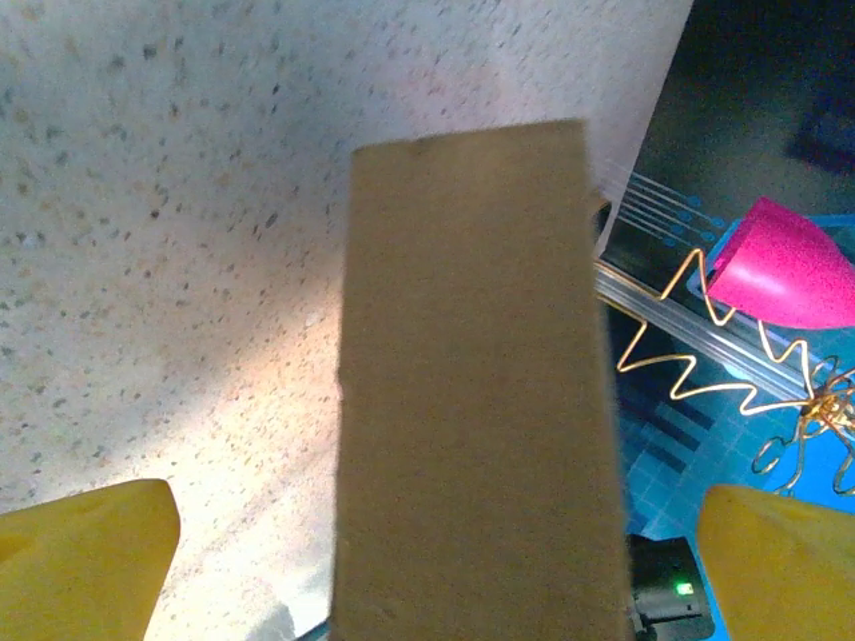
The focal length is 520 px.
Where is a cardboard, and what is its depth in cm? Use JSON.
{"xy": [482, 517], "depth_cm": 8.9}
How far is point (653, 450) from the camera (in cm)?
84.1
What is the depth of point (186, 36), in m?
0.110
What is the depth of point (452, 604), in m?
0.086
